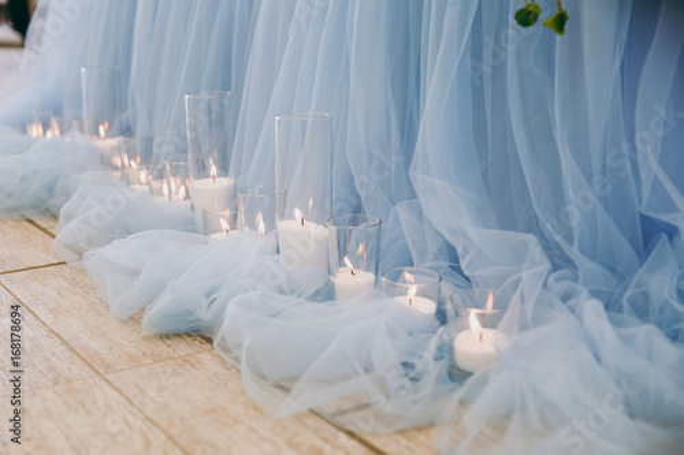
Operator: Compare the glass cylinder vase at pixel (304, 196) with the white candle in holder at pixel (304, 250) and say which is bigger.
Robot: glass cylinder vase
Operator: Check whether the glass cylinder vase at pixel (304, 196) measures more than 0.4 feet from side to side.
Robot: nope
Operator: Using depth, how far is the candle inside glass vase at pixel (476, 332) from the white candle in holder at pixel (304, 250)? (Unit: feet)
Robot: 1
